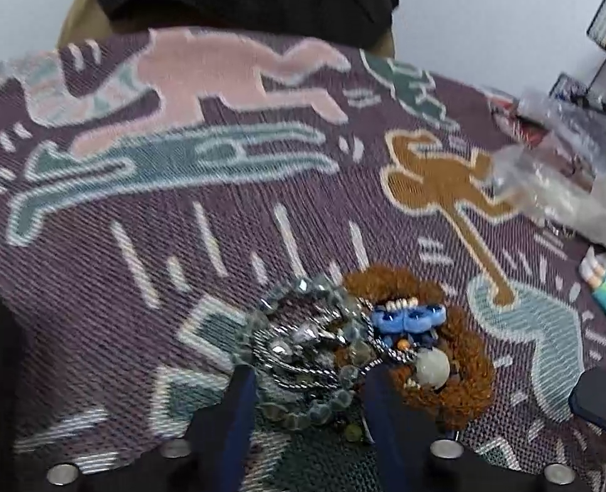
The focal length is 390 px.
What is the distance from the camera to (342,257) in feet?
0.730

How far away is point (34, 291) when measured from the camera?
0.159 meters

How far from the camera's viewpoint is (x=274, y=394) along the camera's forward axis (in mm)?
159

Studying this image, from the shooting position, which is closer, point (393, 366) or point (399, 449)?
point (399, 449)

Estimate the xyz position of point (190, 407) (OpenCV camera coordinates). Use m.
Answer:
(-0.047, 0.066, 0.146)

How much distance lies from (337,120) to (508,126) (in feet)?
0.903

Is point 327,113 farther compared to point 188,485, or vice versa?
point 327,113

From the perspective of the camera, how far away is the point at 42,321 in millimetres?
150

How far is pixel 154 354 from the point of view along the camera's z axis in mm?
157

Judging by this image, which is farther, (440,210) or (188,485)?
(440,210)

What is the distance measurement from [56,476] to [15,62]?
0.361 m

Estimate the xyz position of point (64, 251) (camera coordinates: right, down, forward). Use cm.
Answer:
(-12.7, 0.1, 17.8)

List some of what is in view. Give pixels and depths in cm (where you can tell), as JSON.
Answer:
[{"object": "pale glass-bead strand", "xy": [306, 335]}, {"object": "brown beaded bracelet", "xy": [460, 359]}, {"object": "patterned woven cloth", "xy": [191, 229], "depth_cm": 21.0}]

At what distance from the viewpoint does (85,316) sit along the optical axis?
0.523 ft

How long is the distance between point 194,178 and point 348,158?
0.120 meters

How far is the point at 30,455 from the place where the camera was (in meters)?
0.111

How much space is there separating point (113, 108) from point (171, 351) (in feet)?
0.708

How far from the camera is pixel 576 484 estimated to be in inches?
2.19
